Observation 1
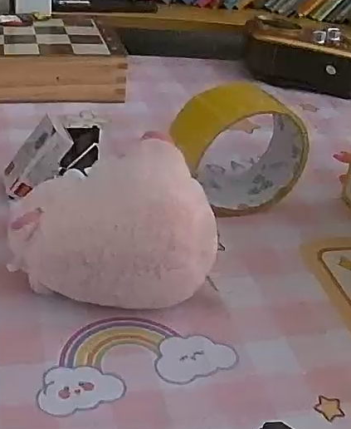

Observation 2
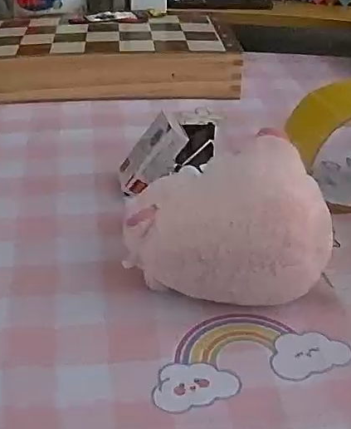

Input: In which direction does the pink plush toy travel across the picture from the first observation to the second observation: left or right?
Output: right
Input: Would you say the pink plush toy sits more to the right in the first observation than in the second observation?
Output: no
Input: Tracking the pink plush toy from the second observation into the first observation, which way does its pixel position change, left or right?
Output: left
